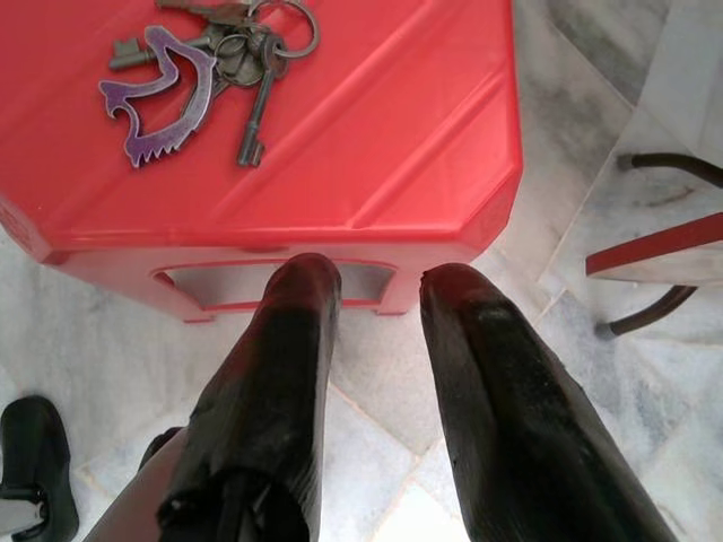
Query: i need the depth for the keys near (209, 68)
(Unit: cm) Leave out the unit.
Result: 20.8
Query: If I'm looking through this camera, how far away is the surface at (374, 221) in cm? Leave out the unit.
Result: 21.4
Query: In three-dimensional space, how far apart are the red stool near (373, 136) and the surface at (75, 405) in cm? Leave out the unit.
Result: 59.4
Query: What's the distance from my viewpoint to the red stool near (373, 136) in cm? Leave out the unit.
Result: 21.8
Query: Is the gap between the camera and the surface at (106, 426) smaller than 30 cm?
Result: nope
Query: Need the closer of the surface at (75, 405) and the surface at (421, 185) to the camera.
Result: surface at (421, 185)
